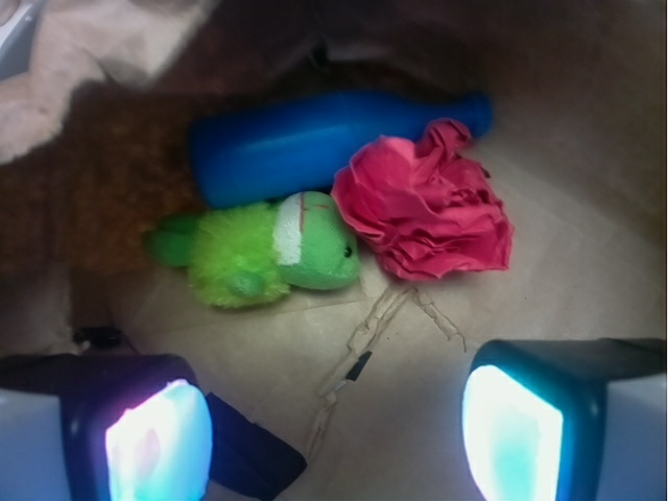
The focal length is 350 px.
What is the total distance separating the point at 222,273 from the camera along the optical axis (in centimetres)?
11.9

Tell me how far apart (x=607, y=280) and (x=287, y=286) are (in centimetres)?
12.8

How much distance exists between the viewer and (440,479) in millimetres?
128

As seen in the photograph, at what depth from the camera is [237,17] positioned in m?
0.101

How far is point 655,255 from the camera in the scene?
12.5cm

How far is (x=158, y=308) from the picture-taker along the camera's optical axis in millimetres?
150

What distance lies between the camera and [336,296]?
0.141 meters

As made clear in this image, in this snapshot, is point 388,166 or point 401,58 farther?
point 401,58

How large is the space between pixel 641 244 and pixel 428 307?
0.296ft

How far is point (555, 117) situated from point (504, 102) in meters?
0.019

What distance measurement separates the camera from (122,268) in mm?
143

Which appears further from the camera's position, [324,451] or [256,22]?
[324,451]

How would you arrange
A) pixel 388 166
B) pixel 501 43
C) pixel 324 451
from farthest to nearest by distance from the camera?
1. pixel 324 451
2. pixel 501 43
3. pixel 388 166

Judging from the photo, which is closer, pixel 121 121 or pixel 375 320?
pixel 121 121

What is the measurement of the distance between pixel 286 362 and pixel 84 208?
0.095 metres

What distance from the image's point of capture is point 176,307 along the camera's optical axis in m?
0.149

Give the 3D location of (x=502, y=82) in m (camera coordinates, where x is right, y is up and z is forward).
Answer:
(0.068, 0.064, 0.122)

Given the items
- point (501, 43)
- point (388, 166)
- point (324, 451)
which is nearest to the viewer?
point (388, 166)

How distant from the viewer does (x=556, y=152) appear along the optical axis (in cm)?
12.8

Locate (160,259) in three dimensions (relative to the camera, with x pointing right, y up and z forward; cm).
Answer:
(-6.1, -0.1, 13.3)

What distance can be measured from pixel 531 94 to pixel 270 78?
97mm

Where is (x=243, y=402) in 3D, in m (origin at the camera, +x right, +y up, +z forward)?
(-0.030, -0.061, 0.140)
